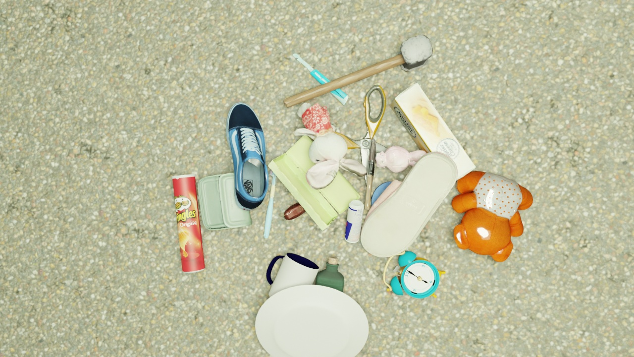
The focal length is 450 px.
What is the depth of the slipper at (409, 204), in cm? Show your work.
Edge pixels: (452, 160), (368, 253)
Actual size parallel to the image plane: about 25.8 cm
Size in the image = sqrt((452 - 368)^2 + (253 - 160)^2) = 125 px
Distance from the camera = focal length * actual size / size in the image = 450 * 25.8 / 125 = 92.9 cm
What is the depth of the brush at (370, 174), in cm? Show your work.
Edge pixels: (373, 139), (366, 210)
Actual size parallel to the image plane: about 15.1 cm
Size in the image = sqrt((373 - 366)^2 + (210 - 139)^2) = 71 px
Distance from the camera = focal length * actual size / size in the image = 450 * 15.1 / 71 = 95.7 cm
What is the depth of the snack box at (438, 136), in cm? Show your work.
Edge pixels: (402, 91), (461, 178)
Actual size parallel to the image plane: about 21.7 cm
Size in the image = sqrt((461 - 402)^2 + (178 - 91)^2) = 105 px
Distance from the camera = focal length * actual size / size in the image = 450 * 21.7 / 105 = 93.0 cm
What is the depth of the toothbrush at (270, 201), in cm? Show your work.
Edge pixels: (275, 175), (266, 238)
Actual size parallel to the image plane: about 14.4 cm
Size in the image = sqrt((275 - 266)^2 + (238 - 175)^2) = 64 px
Distance from the camera = focal length * actual size / size in the image = 450 * 14.4 / 64 = 101.2 cm
